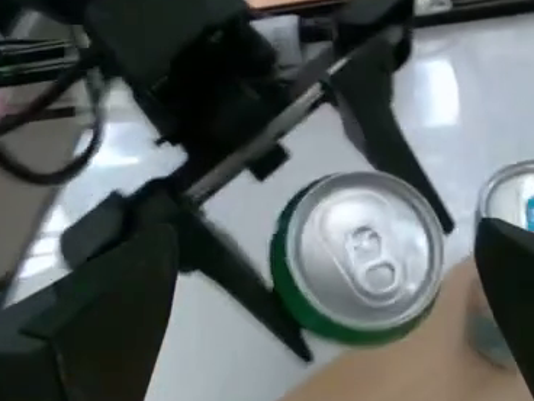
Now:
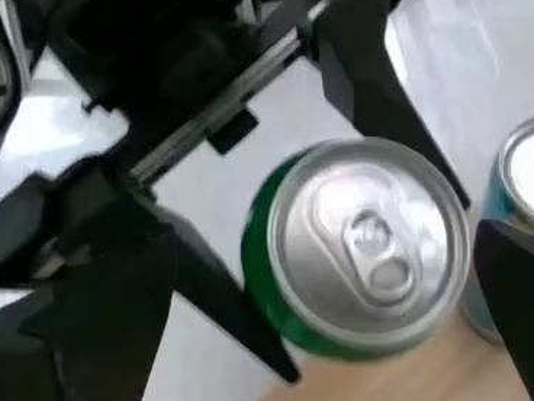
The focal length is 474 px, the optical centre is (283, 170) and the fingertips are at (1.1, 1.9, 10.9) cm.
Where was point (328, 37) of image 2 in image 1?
[342, 90]
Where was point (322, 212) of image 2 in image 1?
[330, 227]
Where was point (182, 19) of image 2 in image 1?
[229, 76]
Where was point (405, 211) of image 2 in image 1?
[395, 227]
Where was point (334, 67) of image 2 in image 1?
[348, 113]
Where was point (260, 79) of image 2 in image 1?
[290, 121]
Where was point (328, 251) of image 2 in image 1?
[334, 257]
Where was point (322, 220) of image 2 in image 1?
[330, 232]
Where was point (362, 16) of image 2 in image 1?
[368, 74]
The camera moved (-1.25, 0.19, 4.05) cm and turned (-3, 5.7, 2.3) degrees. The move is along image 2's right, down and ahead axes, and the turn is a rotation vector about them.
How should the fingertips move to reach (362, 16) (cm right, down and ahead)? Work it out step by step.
In image 1: (368, 74)
Lens distortion: small
Without the rotation = (368, 74) rotated by (3, -5.7, -2.3) degrees = (316, 47)
Disparity in x = 316 - 362 = -46 px
Pixels from centre = 316 - 283 = 33 px
Depth = (focal length × move right - pixels from centre × move ahead) / disparity = (474 × (-1.25) - 33 × 4.05) / (-46) = (-592.5 - 133.65) / (-46) = -726.15 / (-46) = 15.8 cm
Right of the camera = (x - centre x) × depth / focal length = (362 - 283) × 15.8 / 474 = 2.6 cm
Down from the camera = (y - centre y) × depth / focal length = (16 - 170) × 15.8 / 474 = -5.1 cm
Offset = (right, down, depth) - fingertips = (2.6, -5.1, 15.8) - (1.1, 1.9, 10.9) = (1.5, -7.0, 4.9) cm
Is that point where the fingertips would close? no
